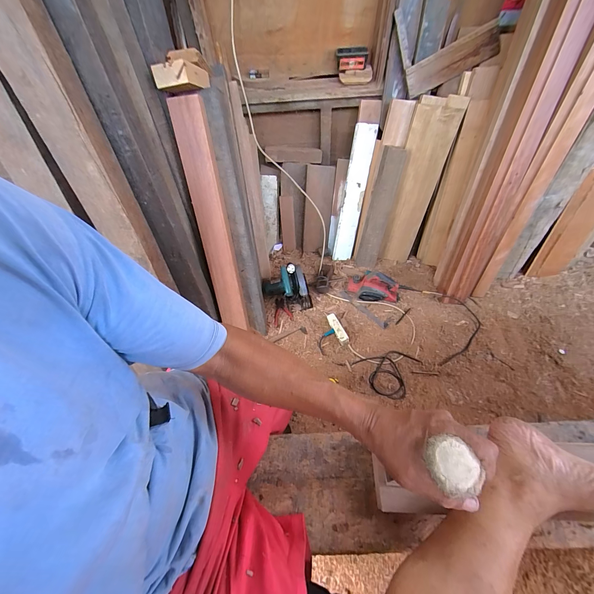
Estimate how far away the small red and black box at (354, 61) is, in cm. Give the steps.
Endpoints: (335, 56), (368, 56)
Physical span ≈ 14.3 cm
Apparent span = 368 − 335 = 33 px
Focal length ≈ 270 px
Depth = focal length × physical span / apparent span = 270 × 14.3 / 33 = 117.0 cm
